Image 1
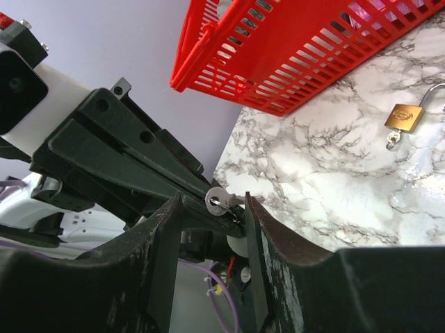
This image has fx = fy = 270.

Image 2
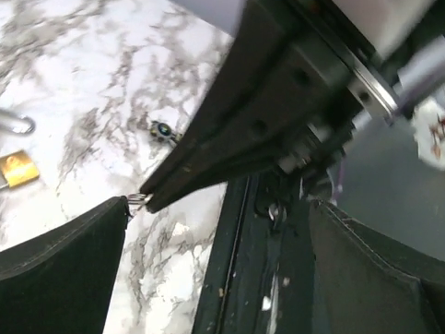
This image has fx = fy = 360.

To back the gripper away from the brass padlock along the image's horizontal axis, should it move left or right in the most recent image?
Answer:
Right.
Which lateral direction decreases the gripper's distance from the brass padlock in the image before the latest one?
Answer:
Right.
